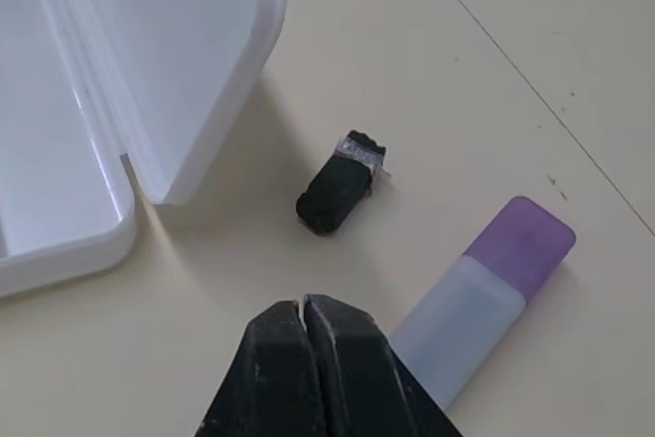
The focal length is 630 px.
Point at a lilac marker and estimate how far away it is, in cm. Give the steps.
Pixel: (464, 317)
Endpoints: (448, 270), (512, 322)
Apparent size = sqrt((512 - 448)^2 + (322 - 270)^2) = 82 px
Actual size: about 2.5 cm
Depth = focal length * actual size / apparent size = 630 * 2.5 / 82 = 19.2 cm
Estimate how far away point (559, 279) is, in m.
0.221
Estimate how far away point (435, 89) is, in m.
0.263
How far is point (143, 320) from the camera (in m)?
0.195
